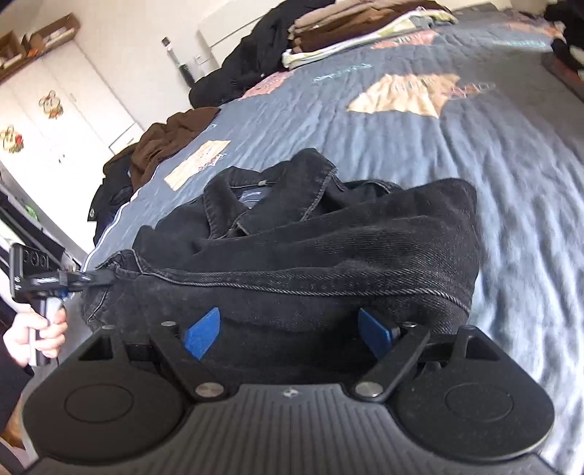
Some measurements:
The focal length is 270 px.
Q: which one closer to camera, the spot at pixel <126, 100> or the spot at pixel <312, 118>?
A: the spot at pixel <312, 118>
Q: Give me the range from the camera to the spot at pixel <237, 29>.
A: About 44.6 in from the camera.
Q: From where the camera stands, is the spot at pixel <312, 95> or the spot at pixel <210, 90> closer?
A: That would be the spot at pixel <312, 95>.
